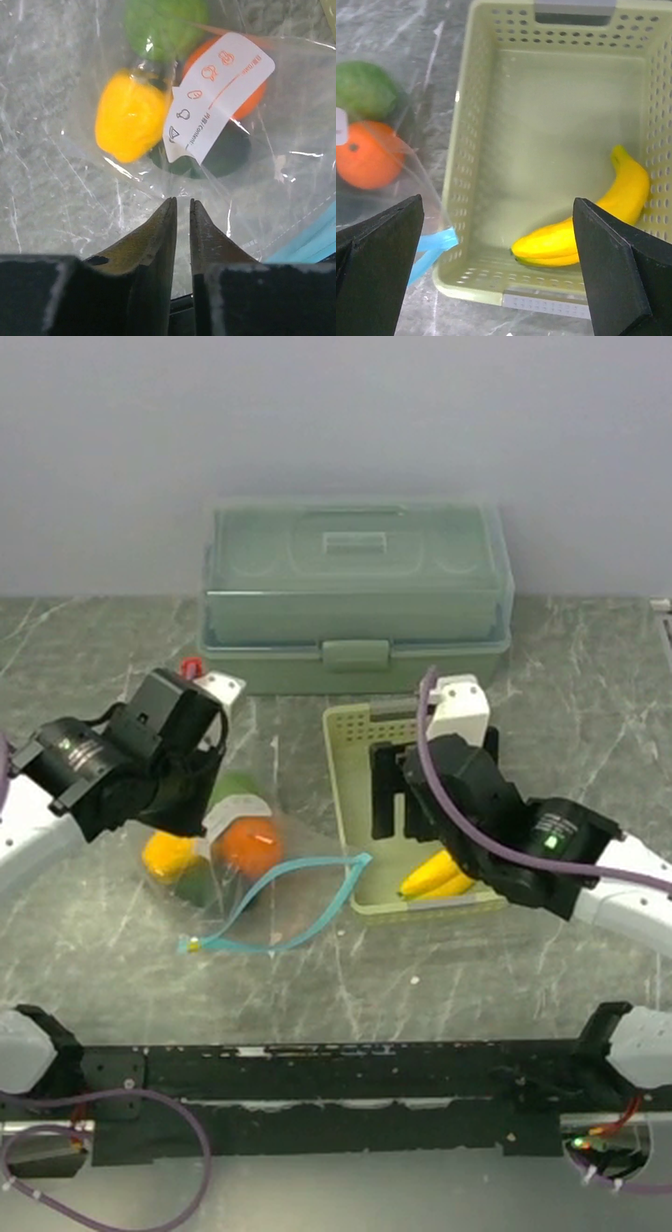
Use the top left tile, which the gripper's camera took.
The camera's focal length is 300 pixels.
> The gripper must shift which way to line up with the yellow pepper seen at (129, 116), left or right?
Left.
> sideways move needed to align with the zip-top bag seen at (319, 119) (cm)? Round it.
Right by 14 cm.
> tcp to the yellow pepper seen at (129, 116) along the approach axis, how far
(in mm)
125 mm.
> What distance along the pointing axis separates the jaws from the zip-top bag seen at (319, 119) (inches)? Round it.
7 in.
